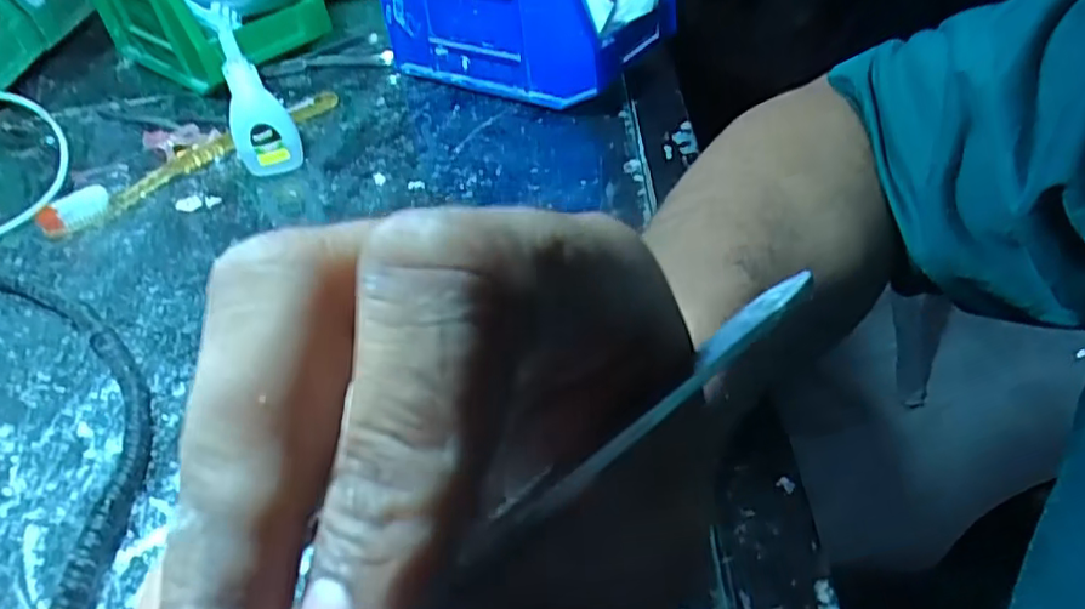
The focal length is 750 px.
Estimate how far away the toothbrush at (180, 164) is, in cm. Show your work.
Edges: (38, 226), (337, 105)
Physical size parallel to the image plane ≈ 19.8 cm
Size in the image = √((337 − 38)² + (226 − 105)²) = 323 px
Depth = focal length × physical size ÷ size in the image = 750 × 19.8 ÷ 323 = 46.0 cm
